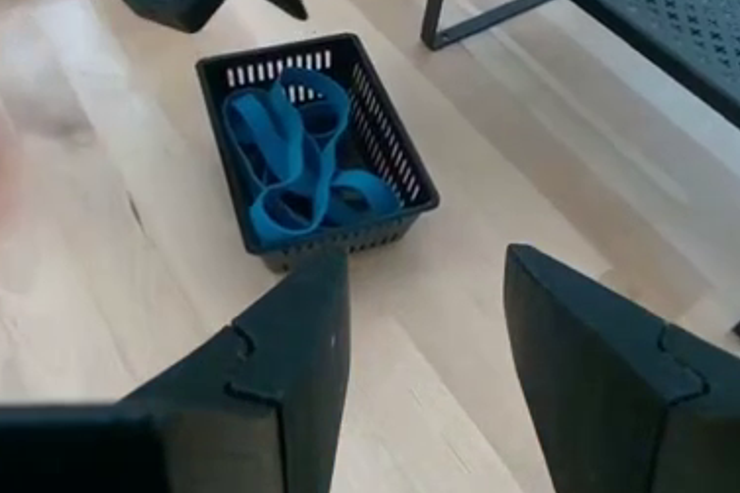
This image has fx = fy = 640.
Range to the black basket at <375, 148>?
The black basket at <375, 148> sits about 42.5 centimetres away.

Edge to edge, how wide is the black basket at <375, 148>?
I'd estimate 11.1 centimetres.

